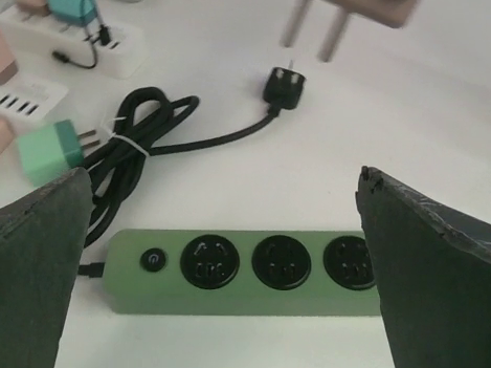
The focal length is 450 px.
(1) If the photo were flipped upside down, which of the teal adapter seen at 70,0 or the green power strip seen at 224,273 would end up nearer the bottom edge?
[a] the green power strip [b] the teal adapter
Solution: b
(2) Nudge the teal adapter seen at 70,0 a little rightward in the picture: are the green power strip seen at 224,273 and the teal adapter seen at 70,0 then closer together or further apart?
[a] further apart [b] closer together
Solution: b
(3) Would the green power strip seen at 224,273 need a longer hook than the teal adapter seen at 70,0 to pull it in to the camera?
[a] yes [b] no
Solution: b
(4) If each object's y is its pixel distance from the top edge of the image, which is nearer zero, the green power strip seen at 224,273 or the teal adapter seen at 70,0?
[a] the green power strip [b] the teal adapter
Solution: b
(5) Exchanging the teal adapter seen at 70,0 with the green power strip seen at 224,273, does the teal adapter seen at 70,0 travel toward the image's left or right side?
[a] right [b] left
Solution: a
